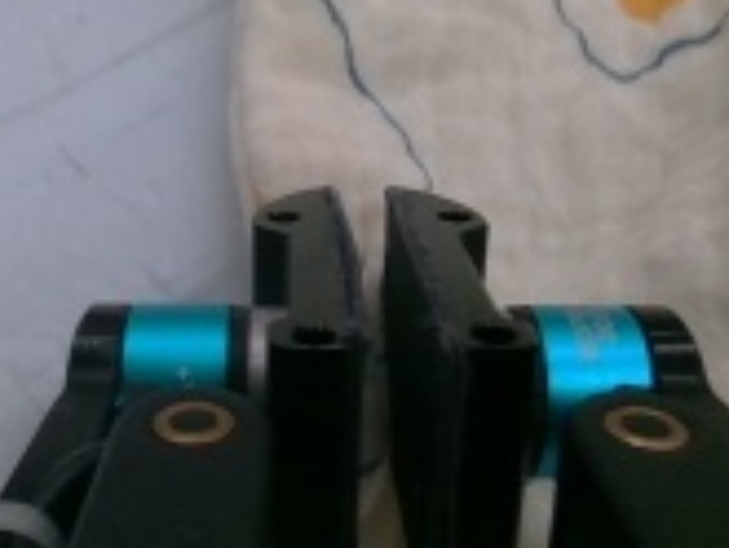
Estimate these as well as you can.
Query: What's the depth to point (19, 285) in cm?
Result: 12
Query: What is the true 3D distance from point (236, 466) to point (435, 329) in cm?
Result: 2
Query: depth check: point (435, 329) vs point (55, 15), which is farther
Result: point (55, 15)
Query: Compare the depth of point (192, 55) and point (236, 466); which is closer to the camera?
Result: point (236, 466)
